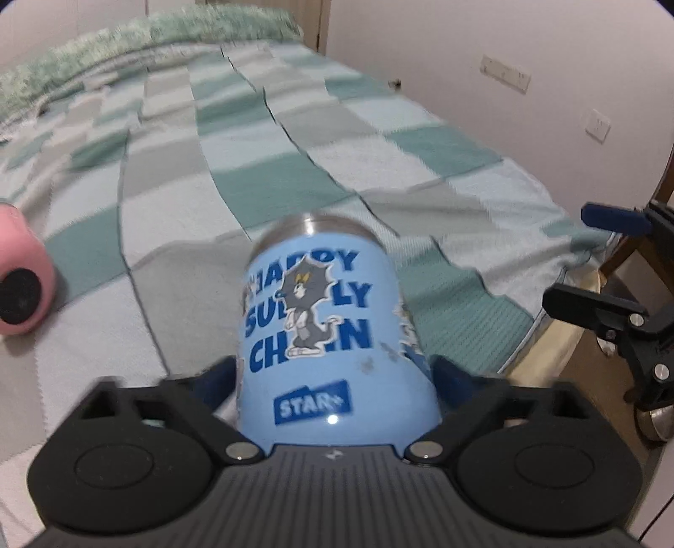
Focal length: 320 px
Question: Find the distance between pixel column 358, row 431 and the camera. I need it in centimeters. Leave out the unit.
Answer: 7.6

